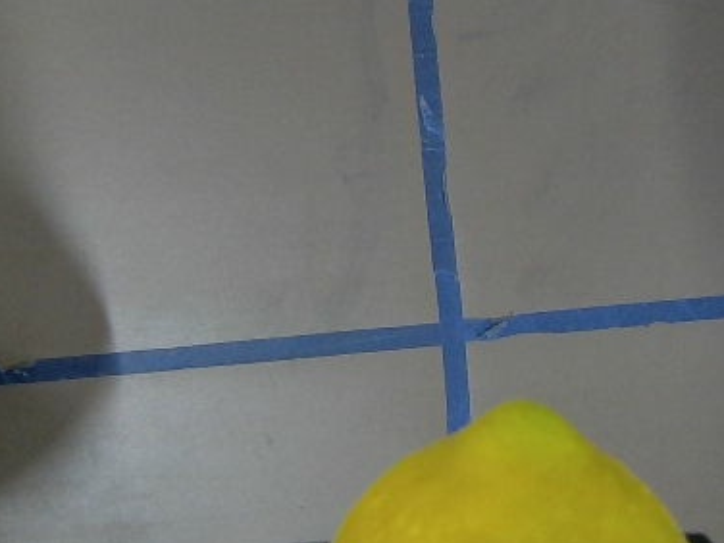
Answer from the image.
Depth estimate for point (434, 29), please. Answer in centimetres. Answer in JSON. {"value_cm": 34.7}
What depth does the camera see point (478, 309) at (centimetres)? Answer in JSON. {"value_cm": 36.9}
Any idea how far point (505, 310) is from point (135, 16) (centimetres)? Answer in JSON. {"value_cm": 18.7}
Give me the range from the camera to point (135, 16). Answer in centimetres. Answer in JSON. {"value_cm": 35.3}
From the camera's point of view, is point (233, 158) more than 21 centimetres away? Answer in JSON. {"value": true}
